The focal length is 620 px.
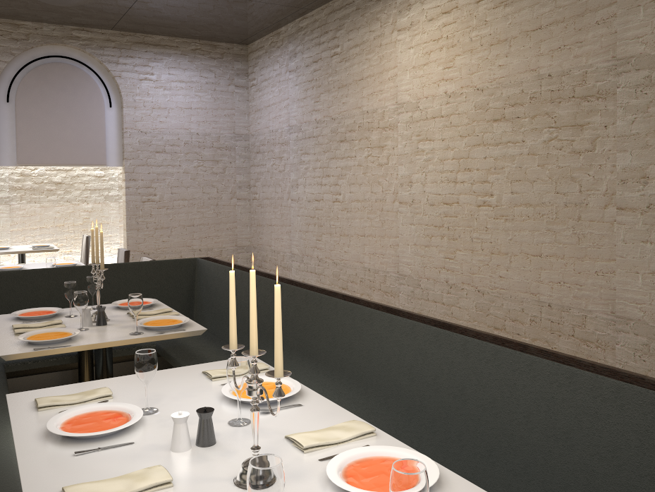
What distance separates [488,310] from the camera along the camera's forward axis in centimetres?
548

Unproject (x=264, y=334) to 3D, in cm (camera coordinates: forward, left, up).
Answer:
(415, 41, -58)

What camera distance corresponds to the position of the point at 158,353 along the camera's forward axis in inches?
185

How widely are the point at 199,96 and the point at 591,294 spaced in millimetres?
6754

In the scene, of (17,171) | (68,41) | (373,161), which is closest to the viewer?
(373,161)

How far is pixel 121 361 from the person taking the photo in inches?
189

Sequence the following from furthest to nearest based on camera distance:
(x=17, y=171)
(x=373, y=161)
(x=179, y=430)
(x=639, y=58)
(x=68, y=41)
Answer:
(x=17, y=171) → (x=68, y=41) → (x=373, y=161) → (x=639, y=58) → (x=179, y=430)

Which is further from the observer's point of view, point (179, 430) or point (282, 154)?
point (282, 154)

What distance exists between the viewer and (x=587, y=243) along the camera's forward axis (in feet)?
14.9

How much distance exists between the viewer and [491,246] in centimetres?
541

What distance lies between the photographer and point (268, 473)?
138 cm

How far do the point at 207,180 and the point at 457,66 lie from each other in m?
5.05

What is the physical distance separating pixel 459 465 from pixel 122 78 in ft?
26.0

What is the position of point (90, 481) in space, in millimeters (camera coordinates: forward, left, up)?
(1839, 682, -674)

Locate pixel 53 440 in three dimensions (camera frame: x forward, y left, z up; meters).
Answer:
(2.13, 0.92, -0.65)

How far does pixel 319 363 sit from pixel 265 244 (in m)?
6.17

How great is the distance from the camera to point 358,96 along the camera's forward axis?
707 cm

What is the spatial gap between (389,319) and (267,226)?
6673mm

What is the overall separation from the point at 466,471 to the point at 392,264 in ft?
14.0

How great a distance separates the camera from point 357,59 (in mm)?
7036

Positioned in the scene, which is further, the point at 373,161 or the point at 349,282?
the point at 349,282

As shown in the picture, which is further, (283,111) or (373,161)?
(283,111)

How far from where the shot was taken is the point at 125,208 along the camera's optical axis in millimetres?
9074
